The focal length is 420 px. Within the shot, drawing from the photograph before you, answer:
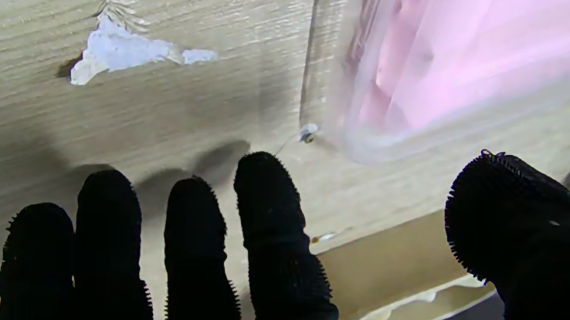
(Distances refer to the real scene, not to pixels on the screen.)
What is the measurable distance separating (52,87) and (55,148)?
0.073 feet

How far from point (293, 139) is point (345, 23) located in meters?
0.049

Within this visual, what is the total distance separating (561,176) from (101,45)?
342mm

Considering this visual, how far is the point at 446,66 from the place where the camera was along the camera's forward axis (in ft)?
0.528

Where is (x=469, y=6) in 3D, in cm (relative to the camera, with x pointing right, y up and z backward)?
(5.8, 4.9, -14.0)

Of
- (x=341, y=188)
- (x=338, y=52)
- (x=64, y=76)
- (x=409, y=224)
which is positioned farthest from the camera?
(x=409, y=224)

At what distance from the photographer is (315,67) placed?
0.133 m

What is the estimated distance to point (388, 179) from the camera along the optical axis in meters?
0.218

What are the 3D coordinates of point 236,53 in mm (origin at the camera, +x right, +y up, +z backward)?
(-14, 29, -116)

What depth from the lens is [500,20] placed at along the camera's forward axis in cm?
15.2

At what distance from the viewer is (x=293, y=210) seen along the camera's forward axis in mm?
119

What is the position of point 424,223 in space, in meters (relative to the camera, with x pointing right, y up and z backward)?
(0.086, -0.040, -0.276)

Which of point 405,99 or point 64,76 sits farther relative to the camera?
point 405,99

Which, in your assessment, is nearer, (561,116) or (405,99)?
(405,99)

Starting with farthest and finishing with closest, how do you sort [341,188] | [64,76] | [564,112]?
[564,112], [341,188], [64,76]

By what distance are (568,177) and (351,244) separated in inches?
7.45

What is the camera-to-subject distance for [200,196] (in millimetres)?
120

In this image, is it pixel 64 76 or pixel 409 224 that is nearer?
pixel 64 76

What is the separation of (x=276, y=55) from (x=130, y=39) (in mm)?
42

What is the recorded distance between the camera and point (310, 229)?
229 mm

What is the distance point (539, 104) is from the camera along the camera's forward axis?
21.8cm

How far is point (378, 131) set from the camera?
17.9 cm

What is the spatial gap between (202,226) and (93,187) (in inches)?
1.26
